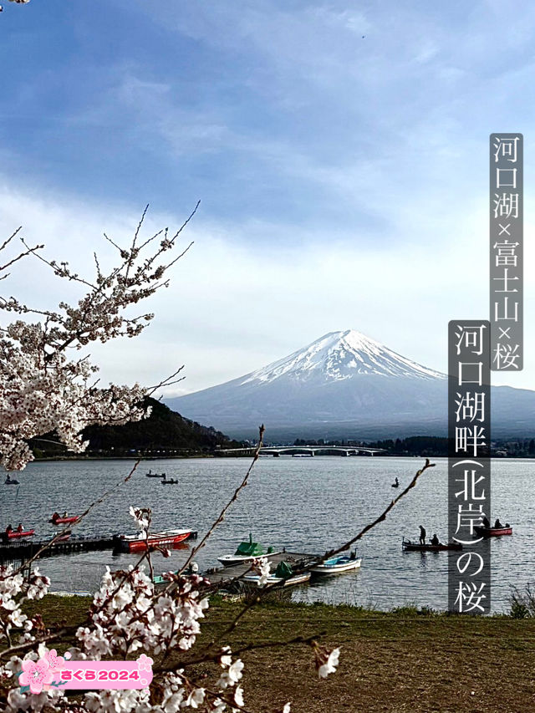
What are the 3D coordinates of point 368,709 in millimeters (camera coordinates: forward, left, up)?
(4605, -714, -2502)

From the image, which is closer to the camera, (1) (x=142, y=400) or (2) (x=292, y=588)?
(1) (x=142, y=400)

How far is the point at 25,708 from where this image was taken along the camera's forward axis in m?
1.47

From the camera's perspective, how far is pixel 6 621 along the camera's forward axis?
201 cm

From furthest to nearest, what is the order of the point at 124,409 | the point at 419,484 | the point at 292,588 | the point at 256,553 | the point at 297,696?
the point at 419,484 > the point at 256,553 > the point at 292,588 > the point at 297,696 > the point at 124,409

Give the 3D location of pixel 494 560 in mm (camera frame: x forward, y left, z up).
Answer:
(21594, -7547, -6783)

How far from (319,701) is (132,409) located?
2634mm

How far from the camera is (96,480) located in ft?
190

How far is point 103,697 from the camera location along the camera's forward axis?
1438mm

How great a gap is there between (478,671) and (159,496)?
4271 centimetres

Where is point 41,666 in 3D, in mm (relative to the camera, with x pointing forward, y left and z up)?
(1485, 517, -709)

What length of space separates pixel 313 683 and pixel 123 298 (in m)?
3.47

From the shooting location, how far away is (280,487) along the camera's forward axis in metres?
54.1

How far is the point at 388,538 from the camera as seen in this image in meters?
26.3

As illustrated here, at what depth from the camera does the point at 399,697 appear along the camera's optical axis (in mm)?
4855

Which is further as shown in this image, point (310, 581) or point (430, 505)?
point (430, 505)

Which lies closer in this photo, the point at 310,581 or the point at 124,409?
the point at 124,409

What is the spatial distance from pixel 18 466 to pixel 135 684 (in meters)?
1.75

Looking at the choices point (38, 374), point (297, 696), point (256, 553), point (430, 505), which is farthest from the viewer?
point (430, 505)

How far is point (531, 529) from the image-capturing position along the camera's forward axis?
2956 centimetres

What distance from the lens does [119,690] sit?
1466mm

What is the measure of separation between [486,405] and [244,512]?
2008 cm

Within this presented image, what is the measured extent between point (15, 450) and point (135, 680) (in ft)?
5.52
